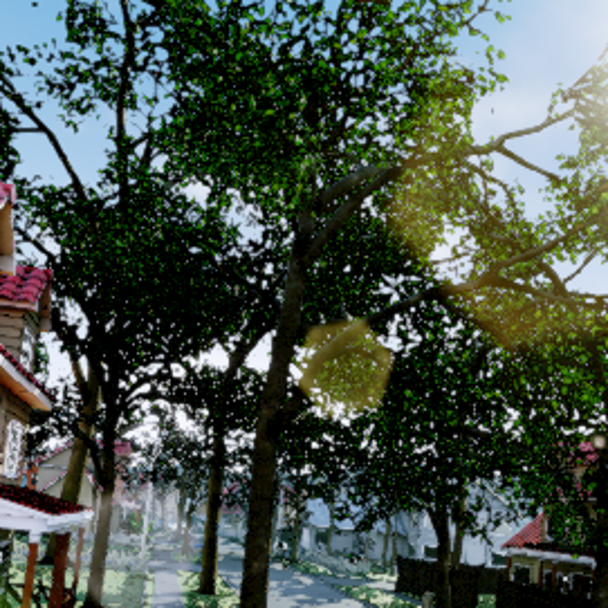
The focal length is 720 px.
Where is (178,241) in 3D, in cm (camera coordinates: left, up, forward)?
(358, 156, 2060)

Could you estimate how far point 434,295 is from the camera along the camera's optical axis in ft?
57.3

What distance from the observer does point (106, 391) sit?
2365 centimetres

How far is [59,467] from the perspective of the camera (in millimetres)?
64970

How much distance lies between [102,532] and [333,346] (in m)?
10.4

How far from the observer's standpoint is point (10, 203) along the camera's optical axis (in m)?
13.9

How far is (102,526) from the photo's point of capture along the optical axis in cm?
2230

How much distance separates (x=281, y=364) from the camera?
743 inches

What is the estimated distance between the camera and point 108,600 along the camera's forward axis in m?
25.2

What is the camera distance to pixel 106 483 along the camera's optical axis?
74.7 feet

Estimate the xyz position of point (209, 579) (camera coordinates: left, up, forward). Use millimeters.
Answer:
(4467, -13057, 31743)

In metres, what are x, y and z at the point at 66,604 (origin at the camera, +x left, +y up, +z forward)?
(5.83, -7.34, 16.09)

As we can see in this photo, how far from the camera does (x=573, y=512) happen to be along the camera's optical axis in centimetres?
1635
